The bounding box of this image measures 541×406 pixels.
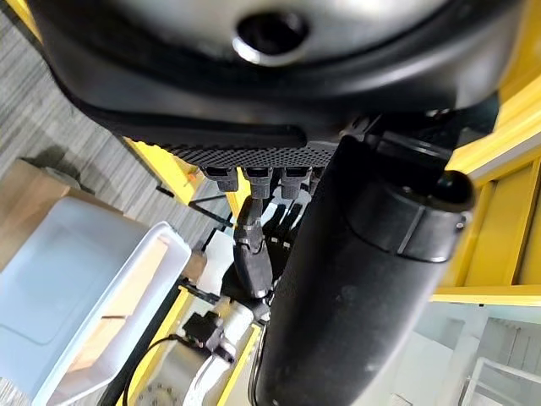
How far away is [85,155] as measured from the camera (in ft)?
3.308

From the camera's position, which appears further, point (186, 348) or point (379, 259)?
point (186, 348)

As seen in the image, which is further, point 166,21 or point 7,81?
point 7,81

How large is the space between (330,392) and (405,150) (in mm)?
77

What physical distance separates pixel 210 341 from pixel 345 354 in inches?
11.72

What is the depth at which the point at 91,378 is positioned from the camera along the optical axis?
0.706 meters

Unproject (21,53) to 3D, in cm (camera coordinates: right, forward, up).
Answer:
(-70.8, 67.2, 43.6)

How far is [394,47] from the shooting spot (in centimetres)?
4.4

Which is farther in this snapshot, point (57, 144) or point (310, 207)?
point (57, 144)

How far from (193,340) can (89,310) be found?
0.476m

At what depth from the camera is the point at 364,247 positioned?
0.227ft

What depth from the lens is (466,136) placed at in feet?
0.196

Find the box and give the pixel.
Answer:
(85, 296)

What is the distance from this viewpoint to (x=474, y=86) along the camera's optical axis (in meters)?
0.050

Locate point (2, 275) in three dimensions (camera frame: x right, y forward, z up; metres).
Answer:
(-0.741, 0.666, -0.159)

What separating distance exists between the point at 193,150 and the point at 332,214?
0.049 metres

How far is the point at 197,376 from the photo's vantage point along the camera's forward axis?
12.37 inches

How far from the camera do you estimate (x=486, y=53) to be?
1.76 inches
